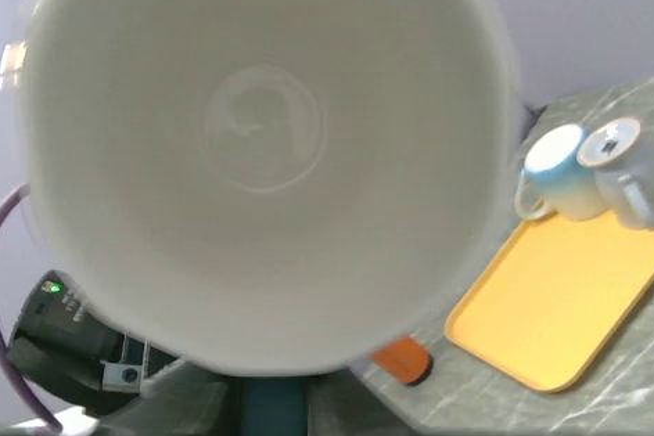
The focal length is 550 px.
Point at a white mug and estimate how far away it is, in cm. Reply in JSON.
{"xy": [268, 126], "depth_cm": 9.2}
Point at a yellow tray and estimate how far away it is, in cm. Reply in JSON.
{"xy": [560, 285], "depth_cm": 62.6}
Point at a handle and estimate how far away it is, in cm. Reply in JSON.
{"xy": [640, 205], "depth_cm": 54.4}
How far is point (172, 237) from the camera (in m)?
0.09
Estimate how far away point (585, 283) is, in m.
0.60
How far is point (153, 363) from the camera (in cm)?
22.3
